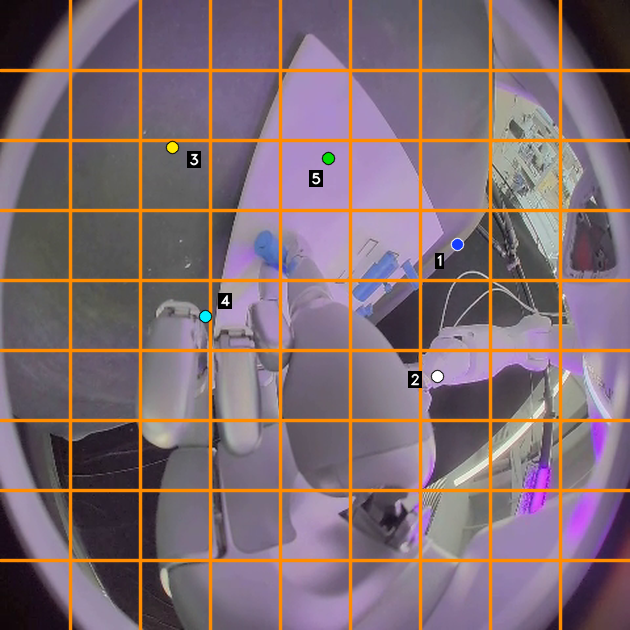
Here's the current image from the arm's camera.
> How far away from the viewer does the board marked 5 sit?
Approximately 8.6cm.
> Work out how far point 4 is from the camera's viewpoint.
Approximately 14.6cm.
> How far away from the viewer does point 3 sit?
Approximately 4.8cm.
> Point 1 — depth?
Approximately 50.2cm.
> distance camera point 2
Approximately 32.3cm.
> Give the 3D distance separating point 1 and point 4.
Approximately 76.8cm.
